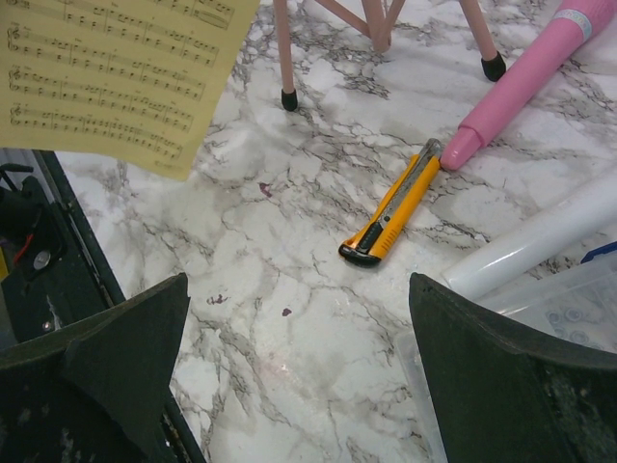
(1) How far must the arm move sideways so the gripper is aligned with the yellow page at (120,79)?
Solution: 17.4 centimetres left
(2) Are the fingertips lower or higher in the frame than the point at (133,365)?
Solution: higher
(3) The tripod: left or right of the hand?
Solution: right
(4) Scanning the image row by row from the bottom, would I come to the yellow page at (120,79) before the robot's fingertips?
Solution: no
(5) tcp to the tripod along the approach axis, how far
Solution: about 34.4 centimetres
